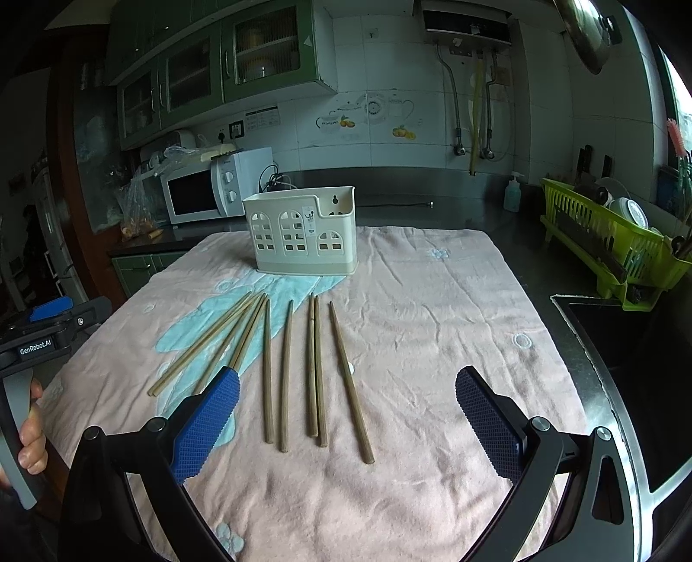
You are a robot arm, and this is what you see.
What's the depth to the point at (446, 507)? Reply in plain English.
The depth of the point at (446, 507) is 5.8 inches.

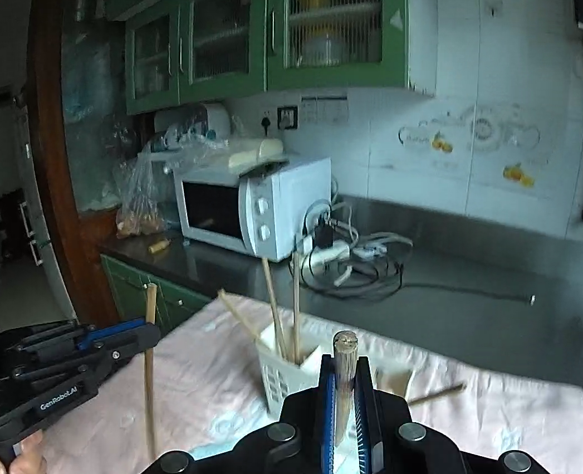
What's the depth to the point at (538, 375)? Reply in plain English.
The depth of the point at (538, 375) is 18.9 inches.

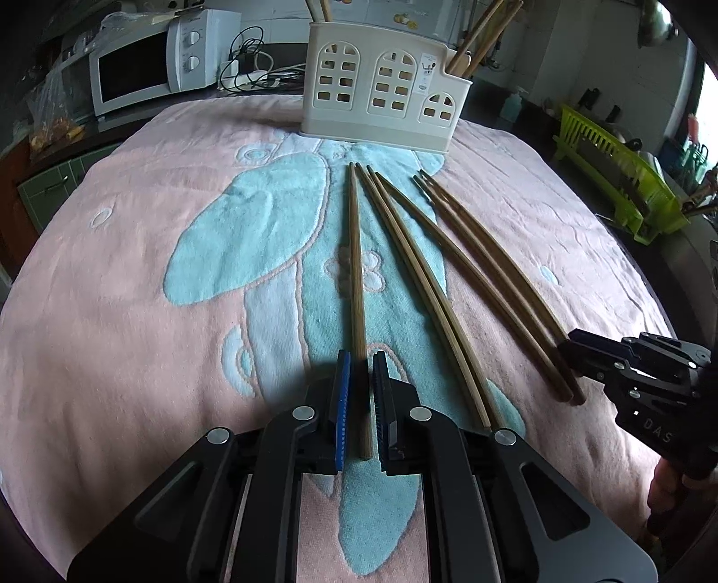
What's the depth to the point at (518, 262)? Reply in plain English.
The depth of the point at (518, 262) is 8.0 inches.

